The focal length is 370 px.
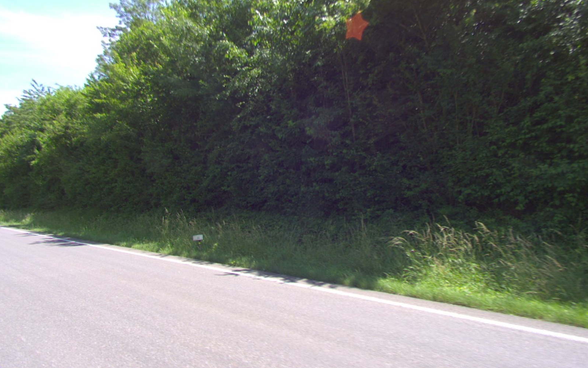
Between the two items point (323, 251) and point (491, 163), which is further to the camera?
point (323, 251)

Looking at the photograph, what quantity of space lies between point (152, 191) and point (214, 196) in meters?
5.54

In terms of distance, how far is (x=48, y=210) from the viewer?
104ft

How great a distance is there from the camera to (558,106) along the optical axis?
32.4ft

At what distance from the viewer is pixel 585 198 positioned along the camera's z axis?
7950 millimetres

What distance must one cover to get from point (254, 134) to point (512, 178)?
28.0ft

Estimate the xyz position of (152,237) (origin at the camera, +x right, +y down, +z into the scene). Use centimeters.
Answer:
(-553, 201, 1423)

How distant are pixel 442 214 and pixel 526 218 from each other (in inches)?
81.0

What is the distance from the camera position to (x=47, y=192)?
32.3 metres

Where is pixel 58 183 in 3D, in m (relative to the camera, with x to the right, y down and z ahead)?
(-20.04, -0.01, 31.18)

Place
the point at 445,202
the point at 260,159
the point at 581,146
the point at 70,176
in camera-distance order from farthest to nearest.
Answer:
the point at 70,176
the point at 260,159
the point at 445,202
the point at 581,146

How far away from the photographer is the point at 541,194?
8533mm

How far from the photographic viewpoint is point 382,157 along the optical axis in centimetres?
1175

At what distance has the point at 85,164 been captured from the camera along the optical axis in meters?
25.2

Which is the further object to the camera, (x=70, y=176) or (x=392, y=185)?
(x=70, y=176)

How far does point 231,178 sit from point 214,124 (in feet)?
7.63

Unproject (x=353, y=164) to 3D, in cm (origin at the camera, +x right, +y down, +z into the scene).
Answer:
(197, -62, 1217)

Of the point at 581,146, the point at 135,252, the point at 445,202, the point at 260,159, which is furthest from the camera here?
the point at 260,159

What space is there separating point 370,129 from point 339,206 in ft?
9.22

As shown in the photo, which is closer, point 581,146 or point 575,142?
point 581,146

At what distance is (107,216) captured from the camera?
23.7m

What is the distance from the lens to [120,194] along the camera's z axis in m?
22.0

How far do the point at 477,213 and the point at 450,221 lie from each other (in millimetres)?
775
